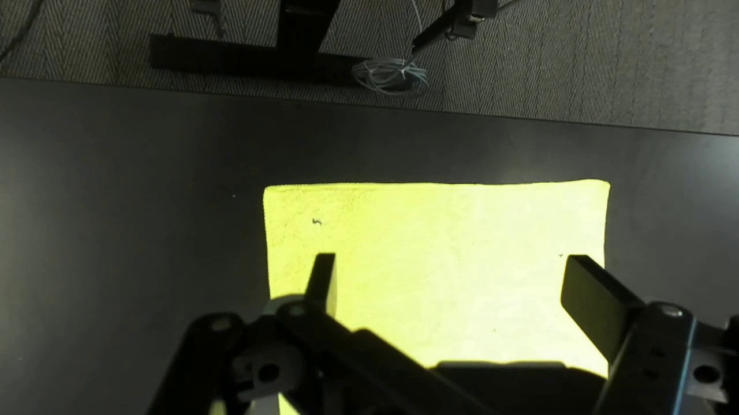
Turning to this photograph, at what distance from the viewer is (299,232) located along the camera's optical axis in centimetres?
38.8

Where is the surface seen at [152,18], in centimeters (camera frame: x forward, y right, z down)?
(98.0, -50.5, -44.4)

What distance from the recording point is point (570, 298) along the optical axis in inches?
6.03

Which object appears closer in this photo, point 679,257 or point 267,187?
point 267,187

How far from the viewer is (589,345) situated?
475 millimetres

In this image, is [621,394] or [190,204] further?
[190,204]

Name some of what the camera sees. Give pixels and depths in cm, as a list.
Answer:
- table [133,242]: 35.8 cm
- carpet [577,64]: 122.6 cm

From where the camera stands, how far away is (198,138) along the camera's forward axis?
361 millimetres

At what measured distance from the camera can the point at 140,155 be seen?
352mm

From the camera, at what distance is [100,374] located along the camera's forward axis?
0.363m

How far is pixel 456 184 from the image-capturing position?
0.421 meters

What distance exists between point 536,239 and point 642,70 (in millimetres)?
1144

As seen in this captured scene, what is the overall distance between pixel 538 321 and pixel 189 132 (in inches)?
15.60

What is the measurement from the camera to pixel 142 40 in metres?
0.983

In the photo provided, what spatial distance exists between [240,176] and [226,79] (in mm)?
753

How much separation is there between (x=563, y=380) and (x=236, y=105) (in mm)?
339

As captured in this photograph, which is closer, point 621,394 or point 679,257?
point 621,394

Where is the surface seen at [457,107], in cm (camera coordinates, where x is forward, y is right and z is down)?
(115.7, 23.7, -28.0)
